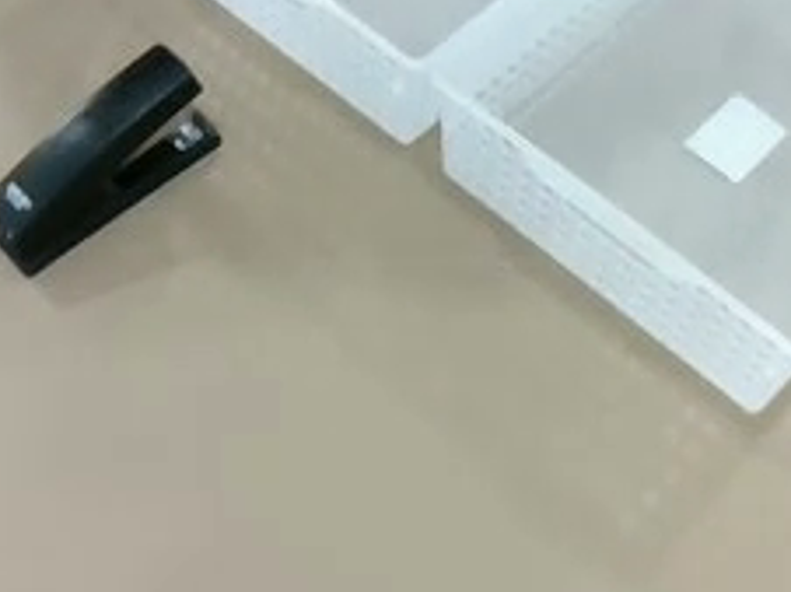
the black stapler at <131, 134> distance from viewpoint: 56.6 centimeters
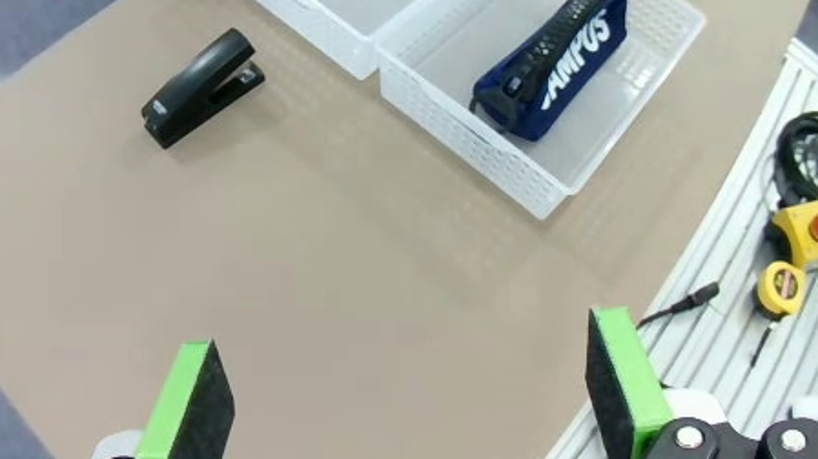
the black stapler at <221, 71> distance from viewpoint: 56.5 centimeters
